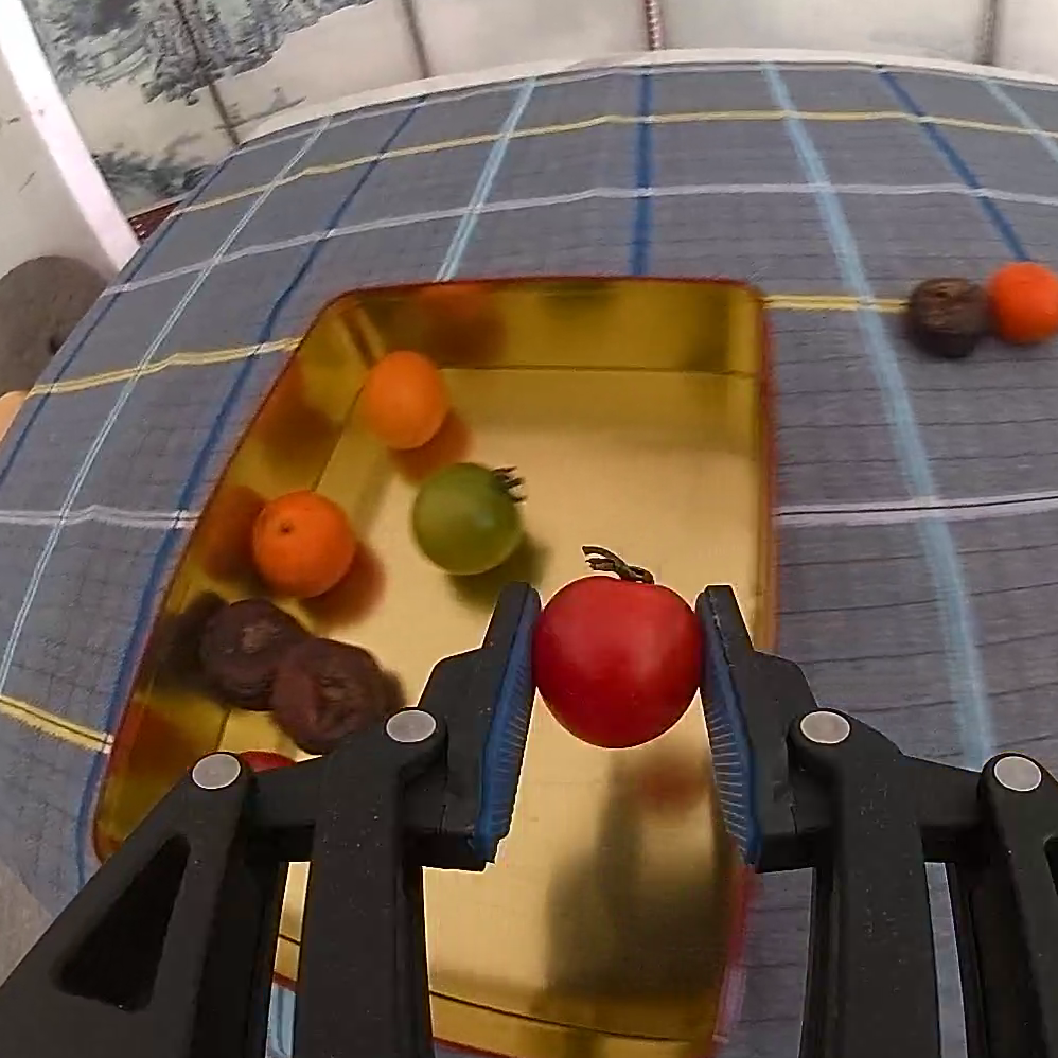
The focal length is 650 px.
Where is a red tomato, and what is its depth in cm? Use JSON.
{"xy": [616, 660], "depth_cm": 9.6}
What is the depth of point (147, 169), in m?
1.208
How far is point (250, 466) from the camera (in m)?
0.205
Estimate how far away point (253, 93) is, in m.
1.077
